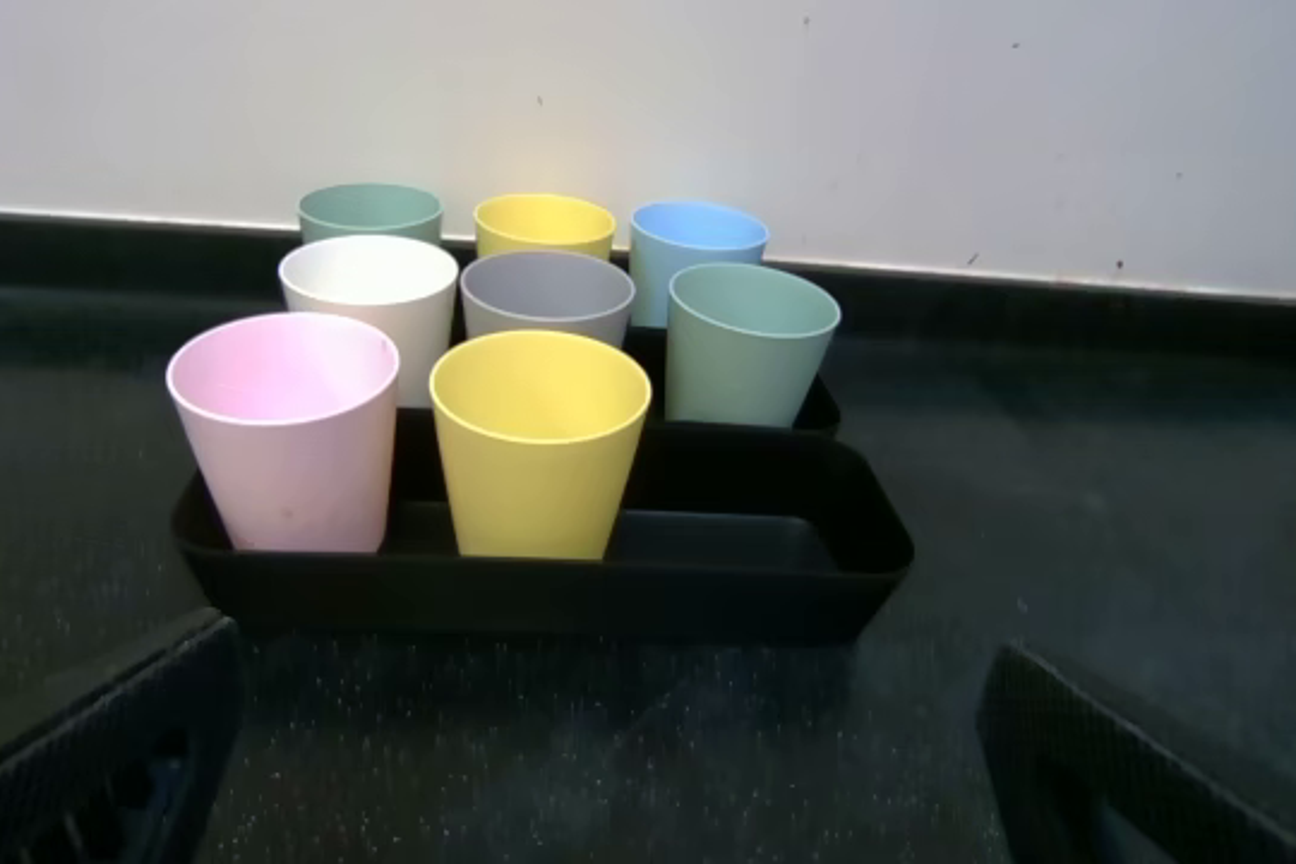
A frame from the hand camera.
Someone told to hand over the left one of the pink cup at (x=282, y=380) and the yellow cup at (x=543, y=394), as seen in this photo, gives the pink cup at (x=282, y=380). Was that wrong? No
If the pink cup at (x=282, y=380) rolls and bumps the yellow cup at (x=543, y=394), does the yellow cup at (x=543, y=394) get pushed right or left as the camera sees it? Right
